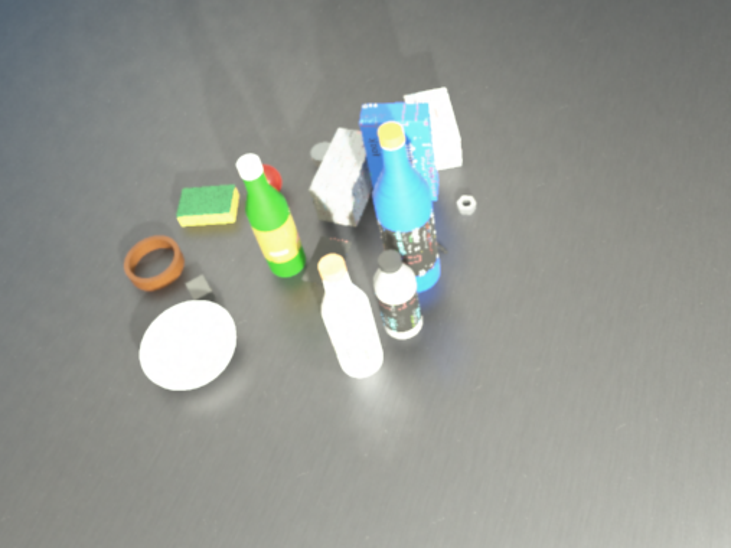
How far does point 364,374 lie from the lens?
1035 mm

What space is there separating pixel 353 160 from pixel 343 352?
1.093ft

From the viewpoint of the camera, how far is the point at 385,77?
1379mm

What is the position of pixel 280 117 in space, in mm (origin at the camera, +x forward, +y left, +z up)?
(1360, 159, 291)

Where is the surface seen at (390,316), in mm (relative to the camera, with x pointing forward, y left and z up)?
(1020, -33, -57)

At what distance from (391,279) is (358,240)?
22.6cm

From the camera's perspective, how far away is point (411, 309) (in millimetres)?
1012

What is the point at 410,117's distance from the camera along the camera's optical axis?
1.056 m

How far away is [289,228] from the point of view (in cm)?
107.9

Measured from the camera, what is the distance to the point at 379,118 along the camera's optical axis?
41.86 inches

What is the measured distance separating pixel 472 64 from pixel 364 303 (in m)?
0.641

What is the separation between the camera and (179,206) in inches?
48.51

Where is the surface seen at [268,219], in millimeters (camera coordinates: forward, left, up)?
(1039, 136, 76)

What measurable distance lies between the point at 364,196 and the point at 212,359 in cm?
35.0

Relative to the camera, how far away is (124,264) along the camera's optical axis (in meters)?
1.185

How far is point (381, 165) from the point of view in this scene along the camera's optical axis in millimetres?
1137

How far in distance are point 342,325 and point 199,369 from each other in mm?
272
